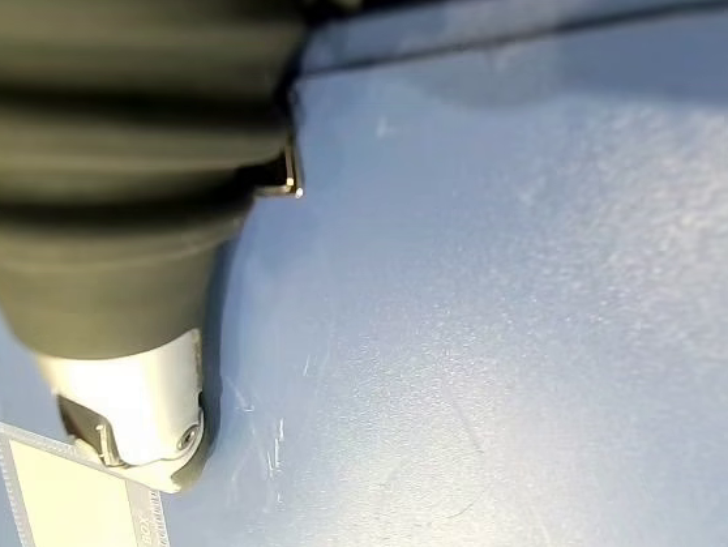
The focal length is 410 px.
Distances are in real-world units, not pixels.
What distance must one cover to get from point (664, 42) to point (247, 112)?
0.185 ft

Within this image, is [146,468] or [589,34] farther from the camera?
[146,468]

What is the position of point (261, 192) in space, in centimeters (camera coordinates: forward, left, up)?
(7.8, 2.0, 1.5)

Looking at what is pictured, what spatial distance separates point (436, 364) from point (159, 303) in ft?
0.179

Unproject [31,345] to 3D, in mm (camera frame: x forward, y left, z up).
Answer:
(69, 60, -13)

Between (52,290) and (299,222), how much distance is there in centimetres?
4.2

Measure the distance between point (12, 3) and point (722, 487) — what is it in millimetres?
115

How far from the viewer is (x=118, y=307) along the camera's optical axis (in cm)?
6.5

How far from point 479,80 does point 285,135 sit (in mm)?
31

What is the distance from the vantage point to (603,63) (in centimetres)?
5.9

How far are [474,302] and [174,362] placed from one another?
60 millimetres

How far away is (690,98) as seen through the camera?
57mm

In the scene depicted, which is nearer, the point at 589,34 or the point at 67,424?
the point at 589,34

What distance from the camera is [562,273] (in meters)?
0.066

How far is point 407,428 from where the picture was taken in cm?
9.3

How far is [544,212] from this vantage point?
0.065m

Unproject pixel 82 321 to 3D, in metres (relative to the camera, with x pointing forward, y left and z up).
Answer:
(0.065, 0.047, -0.008)

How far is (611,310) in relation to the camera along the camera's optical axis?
65 millimetres

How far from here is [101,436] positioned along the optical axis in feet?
0.265

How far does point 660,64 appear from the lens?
0.188ft
